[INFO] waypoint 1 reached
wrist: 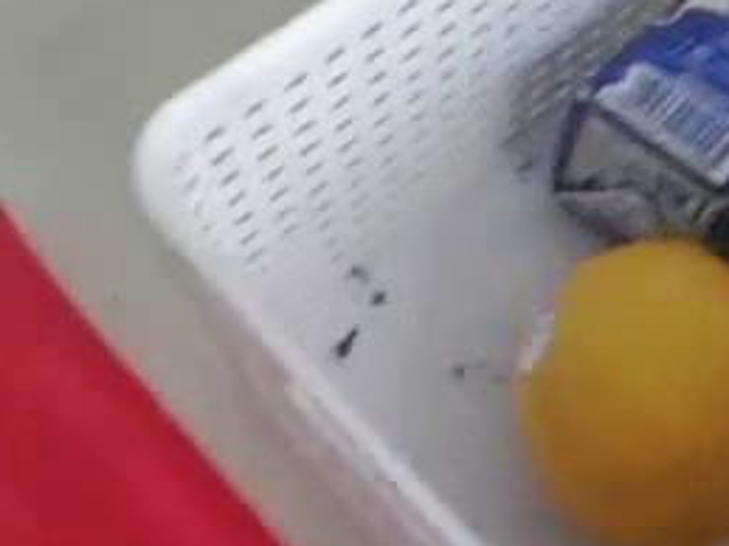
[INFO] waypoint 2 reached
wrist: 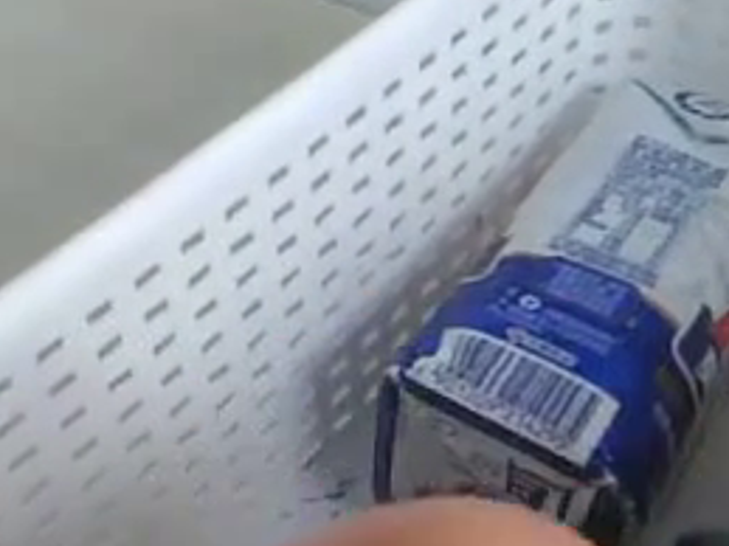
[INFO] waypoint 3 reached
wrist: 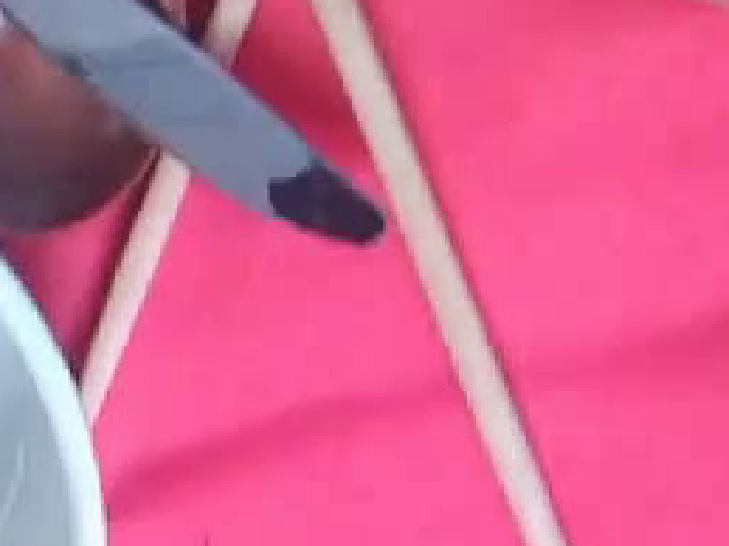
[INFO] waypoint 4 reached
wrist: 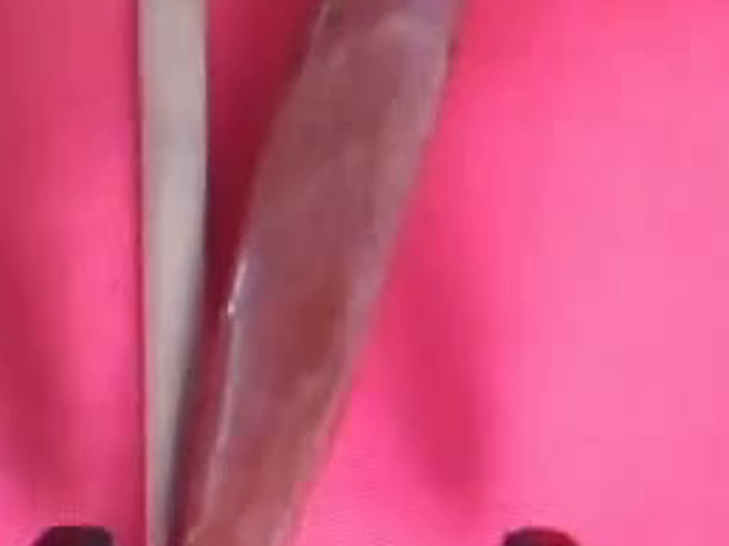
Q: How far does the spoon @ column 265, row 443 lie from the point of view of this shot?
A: ~126 mm
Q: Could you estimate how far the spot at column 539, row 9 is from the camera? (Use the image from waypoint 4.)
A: ~134 mm
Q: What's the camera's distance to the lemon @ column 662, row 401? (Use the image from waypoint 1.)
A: ~263 mm
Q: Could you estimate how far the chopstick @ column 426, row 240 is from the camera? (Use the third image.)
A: ~229 mm
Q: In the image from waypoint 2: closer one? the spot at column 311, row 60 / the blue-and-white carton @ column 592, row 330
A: the blue-and-white carton @ column 592, row 330
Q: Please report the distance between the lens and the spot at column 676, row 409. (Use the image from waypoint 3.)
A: ~233 mm
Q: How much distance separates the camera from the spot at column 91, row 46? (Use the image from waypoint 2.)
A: ~386 mm
